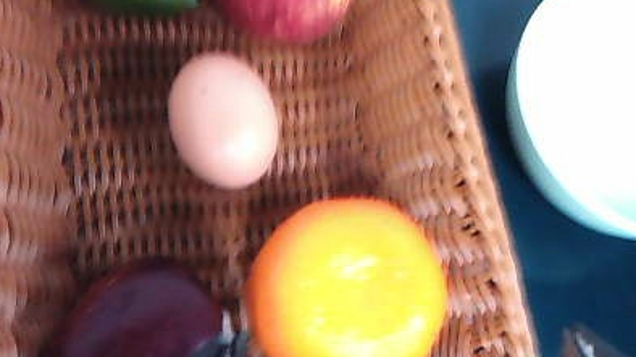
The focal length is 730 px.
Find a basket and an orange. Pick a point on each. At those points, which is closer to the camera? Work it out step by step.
Basket: at (68, 184), depth ≈ 30.4 cm
Orange: at (347, 281), depth ≈ 26.9 cm
Compare the depths: 26.9 < 30.4
Answer: orange
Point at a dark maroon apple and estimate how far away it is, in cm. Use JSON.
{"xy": [142, 317], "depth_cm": 24.5}
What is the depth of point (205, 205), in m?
0.322
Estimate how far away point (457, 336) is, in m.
0.307
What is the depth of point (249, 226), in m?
0.325
